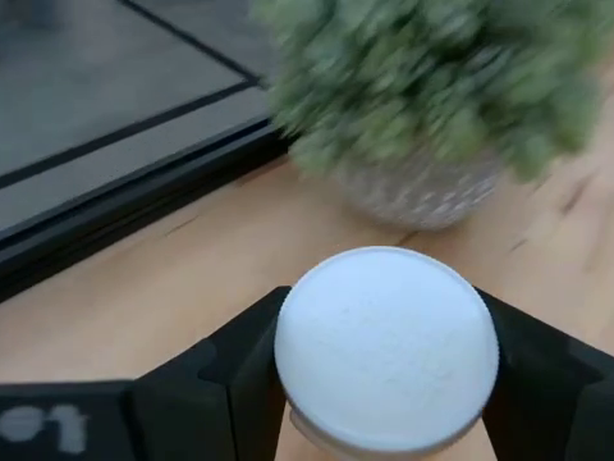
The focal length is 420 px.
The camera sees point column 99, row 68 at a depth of 1.8 metres.
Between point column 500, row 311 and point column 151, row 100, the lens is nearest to point column 500, row 311.
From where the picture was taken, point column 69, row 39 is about 2.0 metres away.
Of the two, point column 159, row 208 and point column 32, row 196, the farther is point column 32, row 196.
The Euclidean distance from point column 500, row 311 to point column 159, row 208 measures 0.2 metres.
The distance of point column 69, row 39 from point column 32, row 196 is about 1.1 metres.
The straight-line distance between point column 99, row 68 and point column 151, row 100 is 0.4 metres.
